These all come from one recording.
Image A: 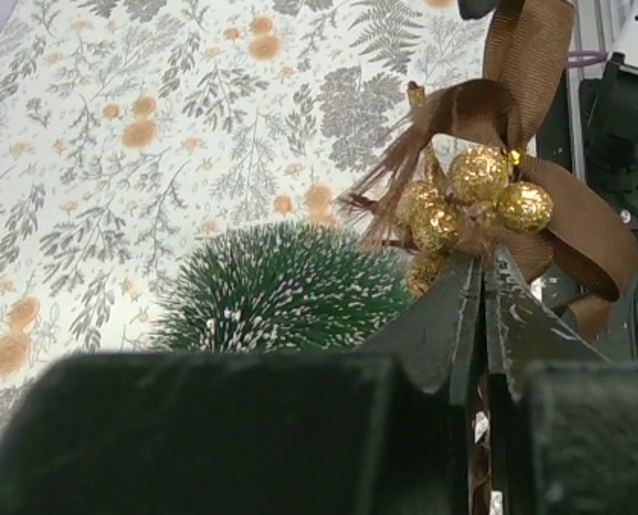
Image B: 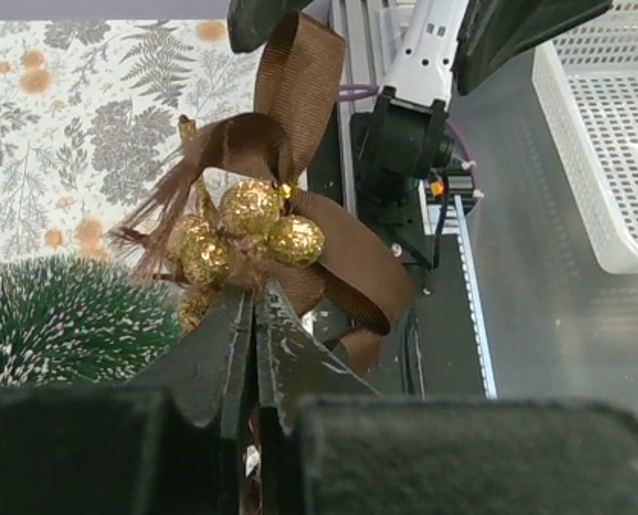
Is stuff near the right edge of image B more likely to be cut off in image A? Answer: Yes.
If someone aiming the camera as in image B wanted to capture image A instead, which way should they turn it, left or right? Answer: Left.
